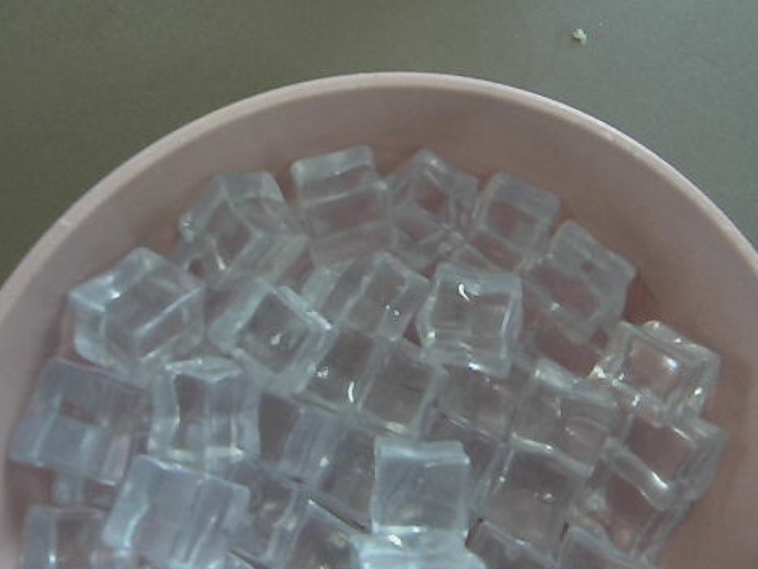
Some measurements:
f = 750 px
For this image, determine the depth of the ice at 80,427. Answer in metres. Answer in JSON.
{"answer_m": 0.173}
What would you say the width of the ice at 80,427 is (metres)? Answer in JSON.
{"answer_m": 0.026}
